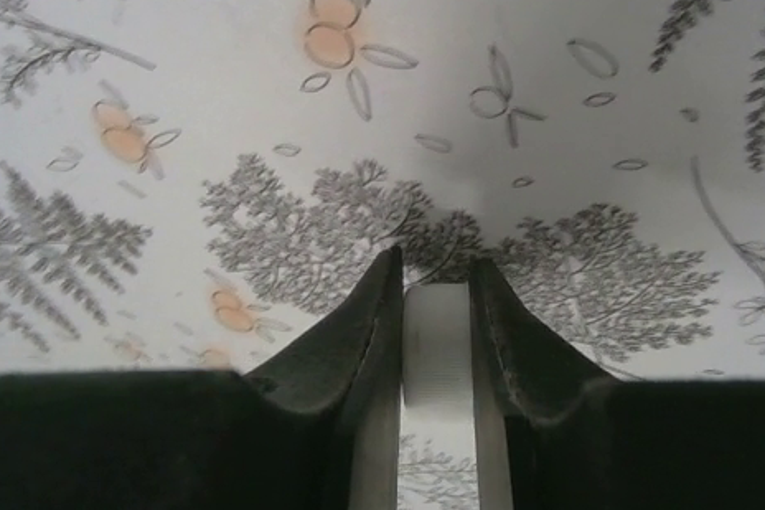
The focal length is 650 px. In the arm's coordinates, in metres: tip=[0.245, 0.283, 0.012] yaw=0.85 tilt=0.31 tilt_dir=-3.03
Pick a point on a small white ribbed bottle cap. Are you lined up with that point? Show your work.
Small white ribbed bottle cap: at (441, 335)
Spot straight below the gripper: (439, 267)
Gap right in the image ≈ 0.004 m
Gap up in the image ≈ -0.002 m
Image right, in the arm's axes = (cos(yaw), sin(yaw)) = (cos(0.85), sin(0.85)) = (0.660, 0.751)
Image up, in the arm's axes = (-sin(yaw), cos(yaw)) = (-0.751, 0.660)
Move = gap right * image right + gap up * image up = 0.004 * (0.660, 0.751) + (-0.002) * (-0.751, 0.660) = (0.004, 0.002) m
Goal = tip + move = (0.245, 0.283) + (0.004, 0.002) = (0.249, 0.285) m
Distance to move = sqrt(0.004^2 + 0.002^2) = 0.004 m
Lined up (within 0.02 m)? 0.004 < 0.02, so yes
